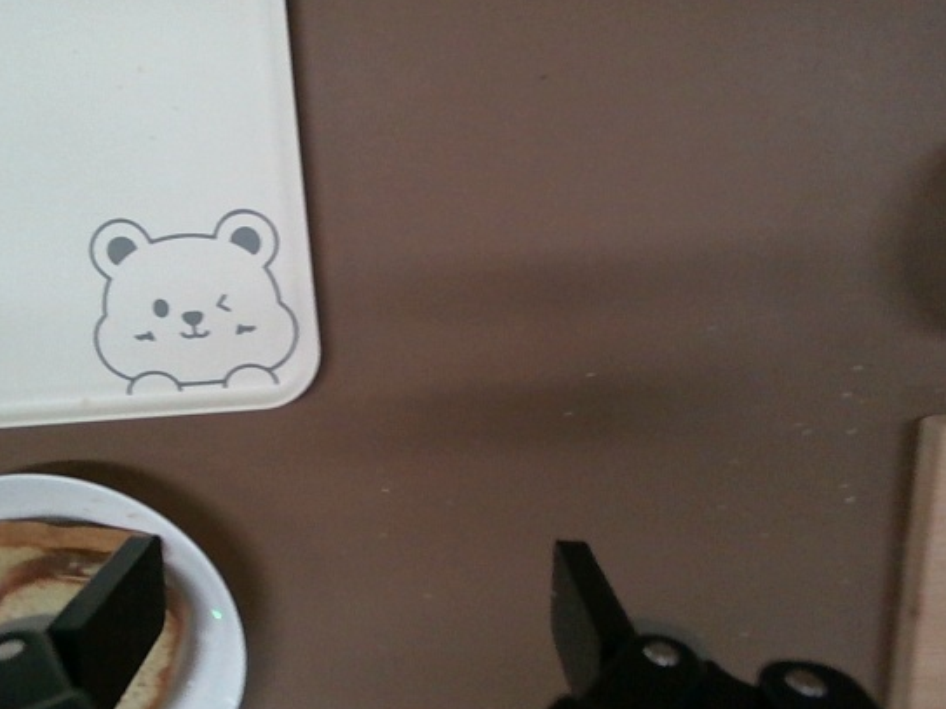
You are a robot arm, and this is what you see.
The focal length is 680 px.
Taken left-right from the claw, the bread near (18, 570) is located twenty-one centimetres to the left.
Counting only the direction the gripper points, the bread near (18, 570) is ahead of the jaw tips by twenty centimetres.
The up/down move of the end effector in its own frame that lines it up with the bread near (18, 570) is eleven centimetres down.
